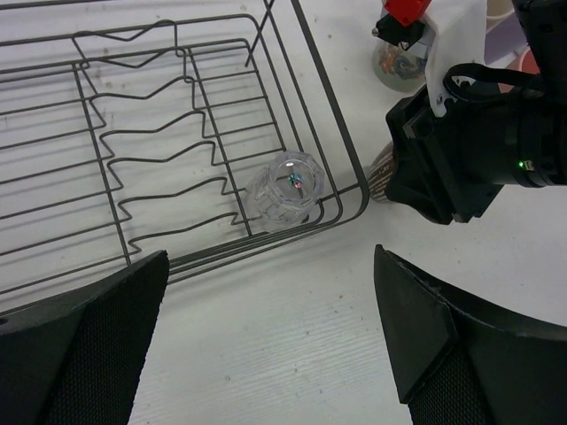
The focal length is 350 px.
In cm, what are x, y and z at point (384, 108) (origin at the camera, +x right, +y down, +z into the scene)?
(11.7, -13.1, 42.1)

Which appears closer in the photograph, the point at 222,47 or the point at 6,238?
the point at 6,238

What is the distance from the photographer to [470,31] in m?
0.208

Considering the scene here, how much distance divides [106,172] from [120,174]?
1.3 centimetres

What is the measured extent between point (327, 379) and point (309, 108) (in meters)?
0.290

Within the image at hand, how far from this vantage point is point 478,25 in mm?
209

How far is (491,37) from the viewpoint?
39.6 centimetres

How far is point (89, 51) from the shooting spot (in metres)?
0.351

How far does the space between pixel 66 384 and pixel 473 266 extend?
421 mm

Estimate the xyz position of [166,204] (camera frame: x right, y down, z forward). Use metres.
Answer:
(-0.120, -0.010, 0.338)

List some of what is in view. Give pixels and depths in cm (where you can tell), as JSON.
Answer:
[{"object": "desk", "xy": [283, 336], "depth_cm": 33.7}, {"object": "glass", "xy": [285, 188]}]

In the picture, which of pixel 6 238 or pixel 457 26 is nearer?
pixel 457 26

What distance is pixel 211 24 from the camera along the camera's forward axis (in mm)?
390

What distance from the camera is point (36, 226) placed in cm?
30.5

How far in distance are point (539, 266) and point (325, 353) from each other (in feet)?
0.979

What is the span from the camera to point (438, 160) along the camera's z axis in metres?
0.243

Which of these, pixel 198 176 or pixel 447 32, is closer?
pixel 447 32

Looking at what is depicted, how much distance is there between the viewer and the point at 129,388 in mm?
110
